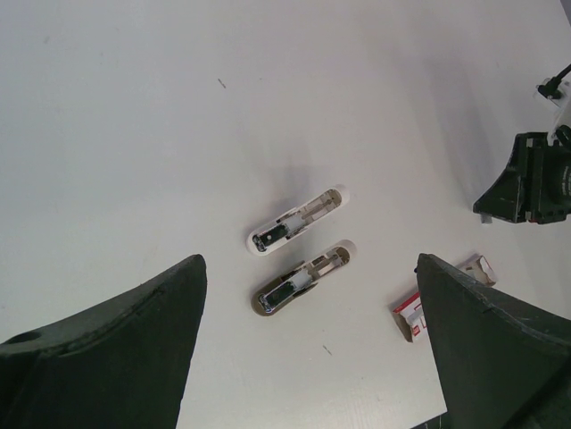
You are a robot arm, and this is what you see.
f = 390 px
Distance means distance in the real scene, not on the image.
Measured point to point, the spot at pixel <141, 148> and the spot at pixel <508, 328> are 36.8cm apart.
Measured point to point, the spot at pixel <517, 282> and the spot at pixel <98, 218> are 50.0cm apart.
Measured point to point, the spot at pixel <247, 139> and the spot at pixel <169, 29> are 14.5cm apart.
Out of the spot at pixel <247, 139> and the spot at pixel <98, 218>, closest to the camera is the spot at pixel <98, 218>.
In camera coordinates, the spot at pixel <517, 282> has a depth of 48.6cm.
